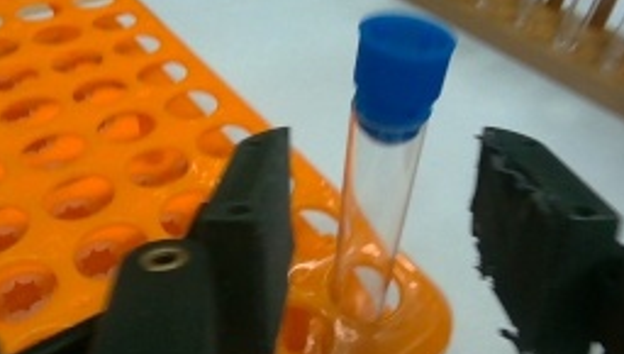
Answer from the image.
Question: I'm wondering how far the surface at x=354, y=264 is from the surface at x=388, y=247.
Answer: About 0.9cm.

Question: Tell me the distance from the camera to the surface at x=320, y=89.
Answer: About 27.9cm.

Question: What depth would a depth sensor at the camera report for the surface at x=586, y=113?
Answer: About 28.1cm.

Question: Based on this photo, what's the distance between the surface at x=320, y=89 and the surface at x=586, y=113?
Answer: About 14.6cm.

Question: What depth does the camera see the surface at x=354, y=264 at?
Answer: About 11.9cm.

